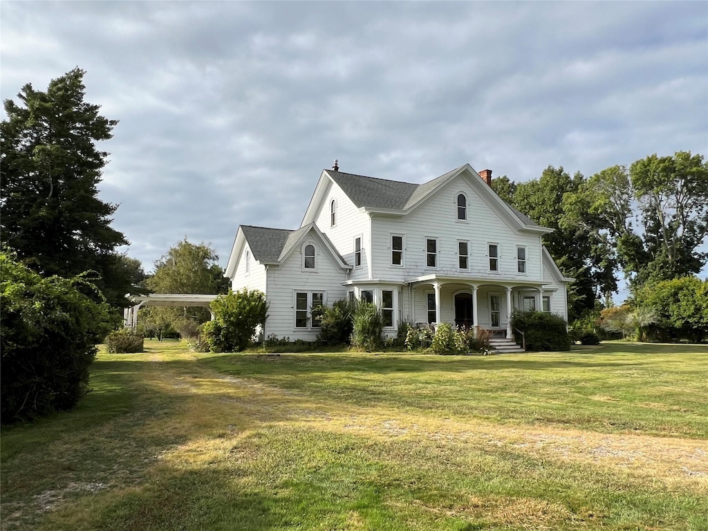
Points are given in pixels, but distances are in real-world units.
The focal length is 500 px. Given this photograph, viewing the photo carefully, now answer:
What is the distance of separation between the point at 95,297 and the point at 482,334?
1588 centimetres

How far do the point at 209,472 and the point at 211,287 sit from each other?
3897cm

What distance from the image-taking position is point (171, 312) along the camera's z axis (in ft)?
140

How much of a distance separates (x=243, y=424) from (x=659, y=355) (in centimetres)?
1995

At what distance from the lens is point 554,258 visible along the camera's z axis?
48844 mm

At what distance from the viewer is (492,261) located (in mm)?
27953

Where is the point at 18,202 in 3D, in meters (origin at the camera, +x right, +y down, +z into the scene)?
(-11.89, -2.22, 17.56)

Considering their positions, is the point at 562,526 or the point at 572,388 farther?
the point at 572,388

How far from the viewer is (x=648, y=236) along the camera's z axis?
148ft

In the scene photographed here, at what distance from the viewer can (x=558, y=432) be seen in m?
6.90

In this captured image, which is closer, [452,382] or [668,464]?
[668,464]

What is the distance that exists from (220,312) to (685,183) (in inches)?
1598

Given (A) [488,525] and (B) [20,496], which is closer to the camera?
(A) [488,525]

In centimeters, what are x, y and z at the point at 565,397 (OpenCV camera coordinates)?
(422, 262, 987)

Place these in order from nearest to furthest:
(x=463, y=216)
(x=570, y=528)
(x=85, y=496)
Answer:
(x=570, y=528), (x=85, y=496), (x=463, y=216)

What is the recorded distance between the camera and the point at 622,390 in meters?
10.7

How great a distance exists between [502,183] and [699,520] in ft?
175

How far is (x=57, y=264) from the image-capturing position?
17.4 metres

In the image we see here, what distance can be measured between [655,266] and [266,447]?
4596cm

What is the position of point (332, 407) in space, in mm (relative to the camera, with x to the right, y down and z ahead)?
(-384, 2506, 8742)

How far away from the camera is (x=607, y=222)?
47.4 meters

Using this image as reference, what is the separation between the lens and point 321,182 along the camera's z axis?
28562 millimetres

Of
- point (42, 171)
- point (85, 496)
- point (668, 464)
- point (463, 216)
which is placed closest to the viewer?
point (85, 496)
